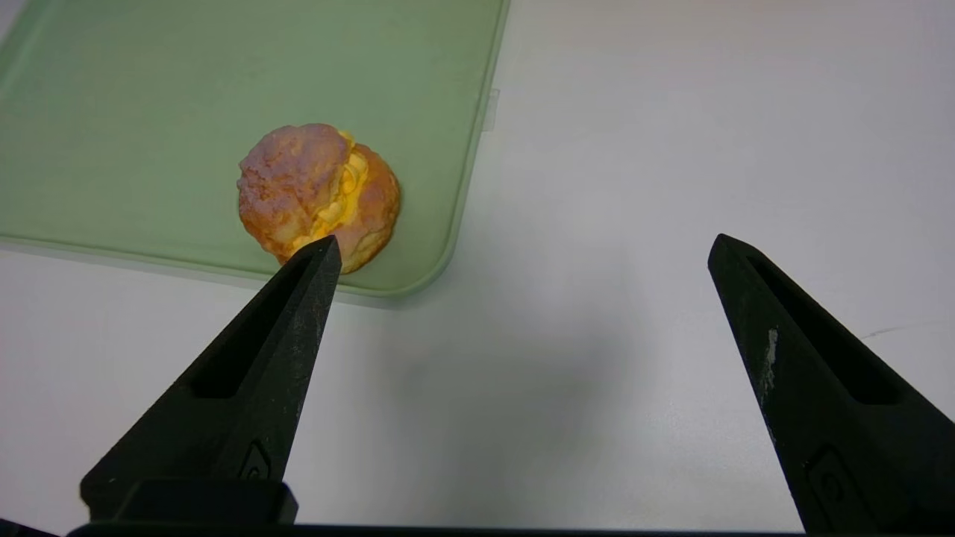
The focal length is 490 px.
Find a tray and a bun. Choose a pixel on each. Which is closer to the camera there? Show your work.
Tray: pixel (151, 84), depth ≈ 33.3 cm
Bun: pixel (316, 183), depth ≈ 21.7 cm
Depths: 21.7 < 33.3
Closer: bun
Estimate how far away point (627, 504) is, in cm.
20.4
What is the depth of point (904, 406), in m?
0.069
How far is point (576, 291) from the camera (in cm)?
23.8
